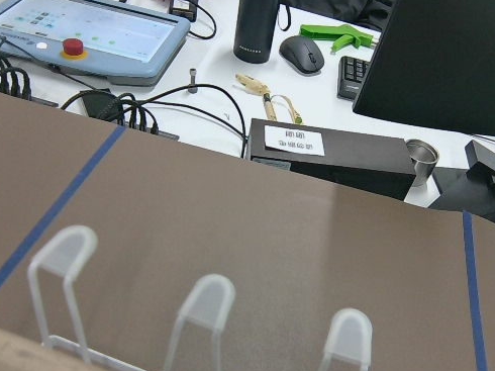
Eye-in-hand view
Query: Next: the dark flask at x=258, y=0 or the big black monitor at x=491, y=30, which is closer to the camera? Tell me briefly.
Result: The big black monitor is closest.
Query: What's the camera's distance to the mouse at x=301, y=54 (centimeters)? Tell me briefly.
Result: 89.8 cm, roughly.
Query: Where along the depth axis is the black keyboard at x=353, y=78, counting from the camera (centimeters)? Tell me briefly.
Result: Around 88.7 cm.
